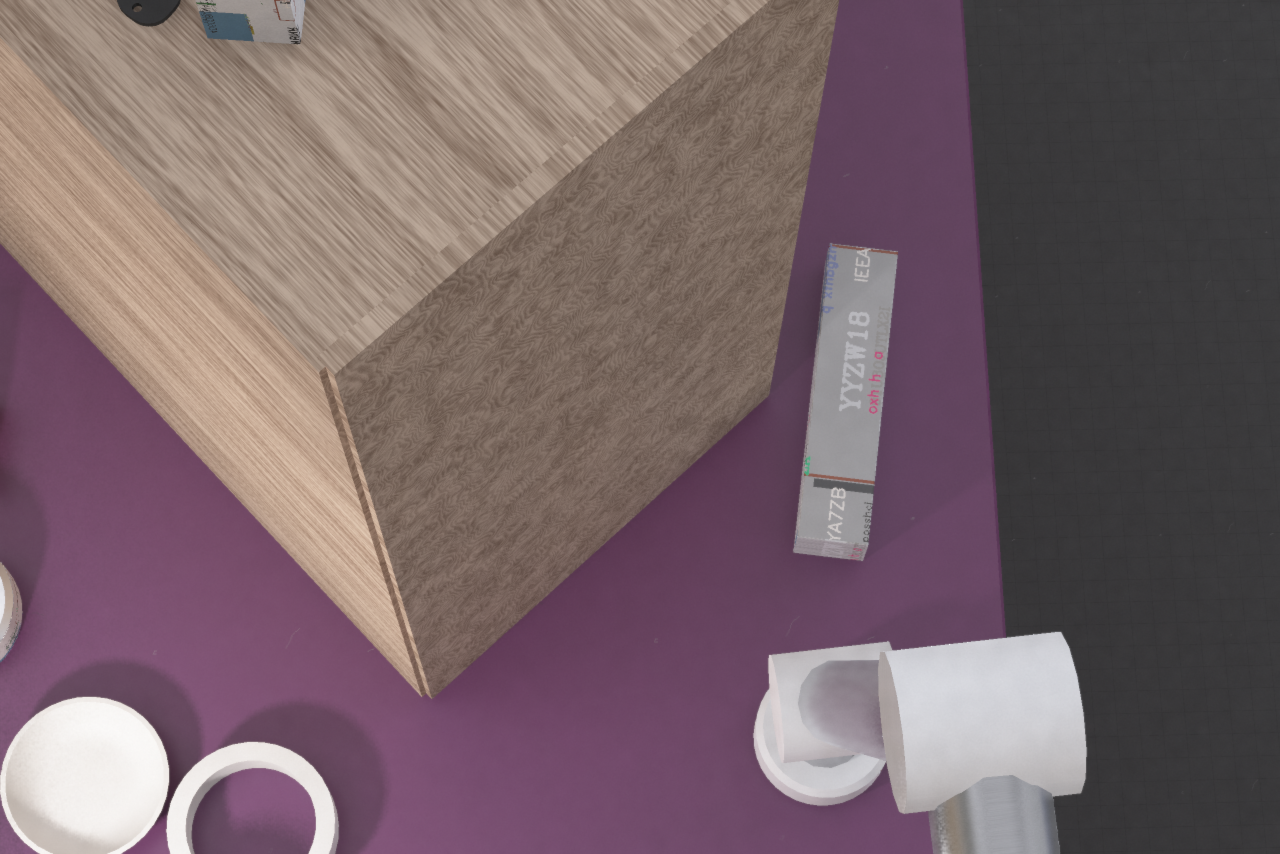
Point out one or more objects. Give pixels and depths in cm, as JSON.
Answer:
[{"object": "bowl", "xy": [84, 778], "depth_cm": 163.2}]

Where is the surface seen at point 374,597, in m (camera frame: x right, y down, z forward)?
(-0.142, 0.091, 1.473)

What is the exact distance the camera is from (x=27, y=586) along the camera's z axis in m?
1.670

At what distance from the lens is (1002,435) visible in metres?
2.576

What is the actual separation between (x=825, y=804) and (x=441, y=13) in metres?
0.674

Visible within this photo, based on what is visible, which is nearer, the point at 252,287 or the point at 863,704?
the point at 252,287

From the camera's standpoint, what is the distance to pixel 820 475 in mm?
1657

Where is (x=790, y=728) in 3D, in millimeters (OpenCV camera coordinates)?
(83, 165, 1512)

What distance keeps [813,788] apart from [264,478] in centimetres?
37.3

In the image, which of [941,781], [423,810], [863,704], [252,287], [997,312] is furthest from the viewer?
[997,312]

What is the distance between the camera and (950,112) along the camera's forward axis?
1770 mm

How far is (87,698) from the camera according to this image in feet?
5.344

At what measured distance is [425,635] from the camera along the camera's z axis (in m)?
1.513

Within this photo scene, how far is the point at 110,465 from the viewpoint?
66.68 inches

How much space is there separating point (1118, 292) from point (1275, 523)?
26.4cm

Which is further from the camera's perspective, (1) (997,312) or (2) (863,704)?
(1) (997,312)

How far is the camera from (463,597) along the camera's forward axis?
151.2 cm

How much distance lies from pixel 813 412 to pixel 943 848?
67.1cm
